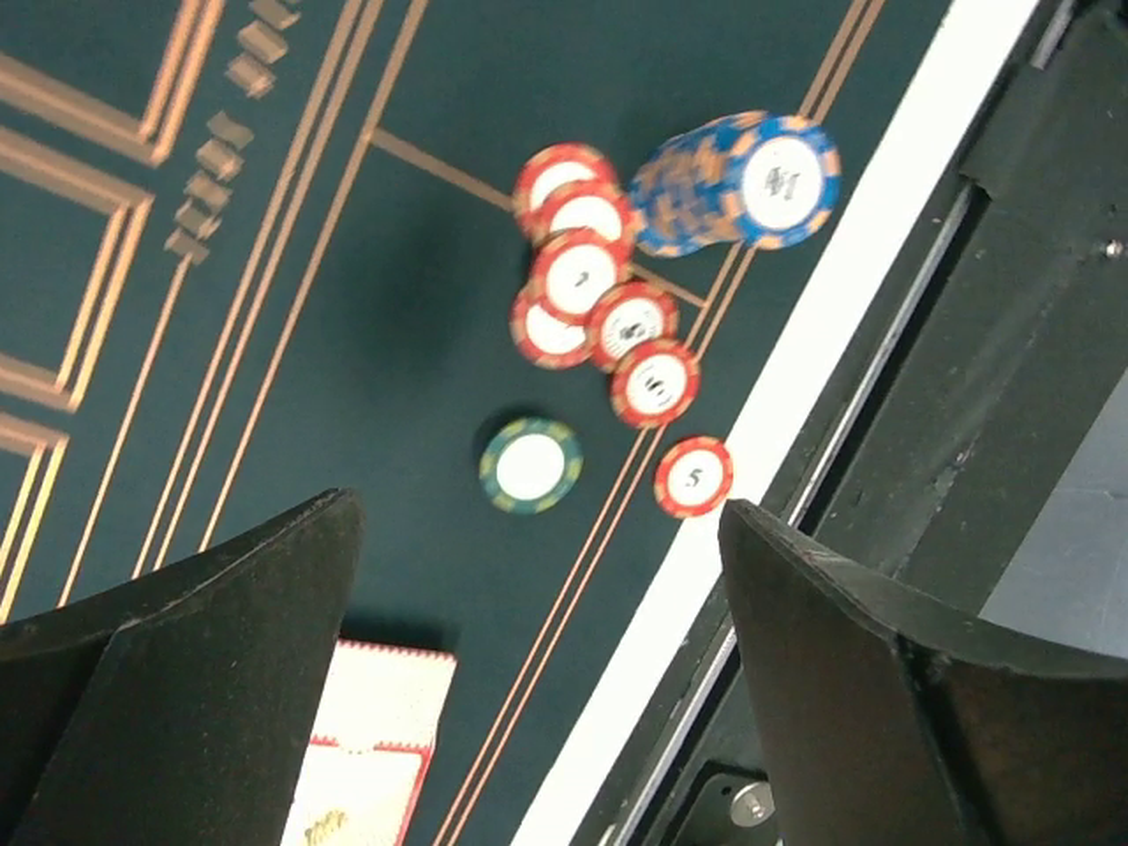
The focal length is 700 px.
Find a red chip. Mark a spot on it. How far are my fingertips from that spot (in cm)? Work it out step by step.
Where the fingertips would meet: at (537, 510), depth ≈ 14.9 cm
Red chip: at (656, 383), depth ≈ 29.4 cm
Forward = object depth - fingertip depth = 29.4 - 14.9 = 14.5 cm
Right of the fingertips ≈ 4.6 cm
Down from the fingertips ≈ -3.7 cm
Distance = √(forward² + right² + down²) = √(14.5² + 4.6² + (-3.7)²) = 15.7 cm
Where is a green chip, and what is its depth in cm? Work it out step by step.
Position in the image: (531, 466)
Edge pixels: (492, 503), (568, 427)
Size in pixels = √((568 - 492)² + (503 - 427)²) = 107 px
Physical size ≈ 4.4 cm
Depth = focal length × physical size / size in pixels = 700 × 4.4 / 107 = 28.8 cm
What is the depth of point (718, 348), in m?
0.304
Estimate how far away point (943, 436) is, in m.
0.353
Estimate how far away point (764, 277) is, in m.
0.300
